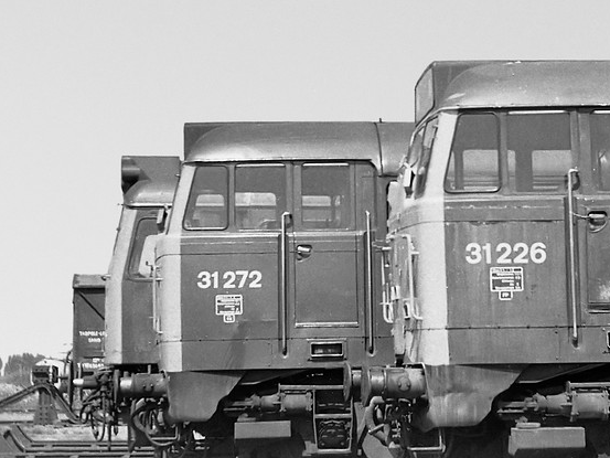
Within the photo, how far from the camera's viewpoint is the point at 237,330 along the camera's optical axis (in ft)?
39.9

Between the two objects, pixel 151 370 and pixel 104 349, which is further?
pixel 104 349

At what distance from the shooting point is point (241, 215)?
40.4ft

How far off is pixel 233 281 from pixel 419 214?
296cm

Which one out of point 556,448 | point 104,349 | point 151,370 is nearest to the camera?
point 556,448

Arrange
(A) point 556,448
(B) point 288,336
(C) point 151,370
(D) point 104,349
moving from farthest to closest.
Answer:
(D) point 104,349, (C) point 151,370, (B) point 288,336, (A) point 556,448

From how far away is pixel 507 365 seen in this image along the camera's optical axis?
9.65 metres

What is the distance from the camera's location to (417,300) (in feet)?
32.7

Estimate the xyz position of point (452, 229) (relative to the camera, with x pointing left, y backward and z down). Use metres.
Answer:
(-1.16, -9.59, 0.00)

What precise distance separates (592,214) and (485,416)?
1.82 meters

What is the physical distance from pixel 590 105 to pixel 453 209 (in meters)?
1.38

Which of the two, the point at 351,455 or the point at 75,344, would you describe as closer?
the point at 351,455

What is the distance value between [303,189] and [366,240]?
2.72 feet

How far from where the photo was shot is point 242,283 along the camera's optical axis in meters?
12.2

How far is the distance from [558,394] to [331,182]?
143 inches

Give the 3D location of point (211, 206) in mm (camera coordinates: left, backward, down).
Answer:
(943, -12378, -223)

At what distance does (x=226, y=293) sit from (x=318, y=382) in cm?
132

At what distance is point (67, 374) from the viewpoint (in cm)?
1949

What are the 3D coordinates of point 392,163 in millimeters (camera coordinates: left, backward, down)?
(-873, -12238, -653)

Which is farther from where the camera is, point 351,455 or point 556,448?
point 351,455

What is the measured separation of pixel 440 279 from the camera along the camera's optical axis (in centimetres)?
961

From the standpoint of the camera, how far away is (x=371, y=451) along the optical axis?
470 inches

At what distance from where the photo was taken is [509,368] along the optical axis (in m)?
9.66
